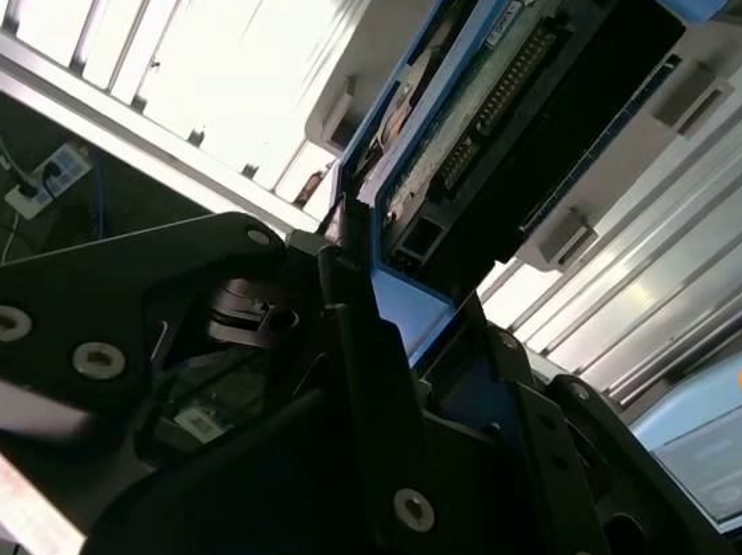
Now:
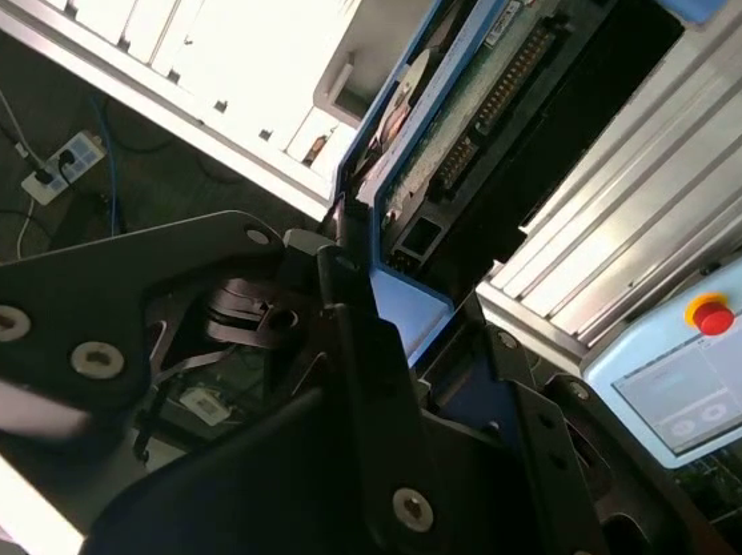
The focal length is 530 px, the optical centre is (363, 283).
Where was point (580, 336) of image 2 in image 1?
[612, 392]
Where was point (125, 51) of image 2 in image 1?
[79, 75]
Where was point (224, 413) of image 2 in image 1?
[219, 431]
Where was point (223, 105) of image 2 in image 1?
[198, 137]
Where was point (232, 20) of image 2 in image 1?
[206, 38]
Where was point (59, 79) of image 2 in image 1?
hidden
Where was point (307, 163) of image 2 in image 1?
[298, 203]
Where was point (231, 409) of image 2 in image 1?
[226, 428]
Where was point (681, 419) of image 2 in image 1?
[726, 486]
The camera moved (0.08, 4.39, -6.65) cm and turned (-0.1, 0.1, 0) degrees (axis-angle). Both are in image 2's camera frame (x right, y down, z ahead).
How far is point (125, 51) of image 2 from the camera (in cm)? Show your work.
In image 1: (79, 75)
Lens distortion: small
Without the rotation = (79, 75) rotated by (0.1, -0.1, 0) degrees = (78, 74)
Disparity in x = 78 - 125 = -47 px
Pixels from centre = 78 - 363 = -285 px
Depth = (focal length * move right - pixels from centre * move ahead) / disparity = (530 * 0.08 - (-285) * (-6.65)) / (-47) = (42.4 - 1895.25) / (-47) = -1852.85 / (-47) = 39.4 cm
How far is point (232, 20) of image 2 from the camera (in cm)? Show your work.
In image 1: (206, 38)
Lens distortion: small
Without the rotation = (206, 38) rotated by (0.1, -0.1, 0) degrees = (205, 37)
Disparity in x = 205 - 232 = -27 px
Pixels from centre = 205 - 363 = -158 px
Depth = (focal length * move right - pixels from centre * move ahead) / disparity = (530 * 0.08 - (-158) * (-6.65)) / (-27) = (42.4 - 1050.7) / (-27) = -1008.3 / (-27) = 37.3 cm
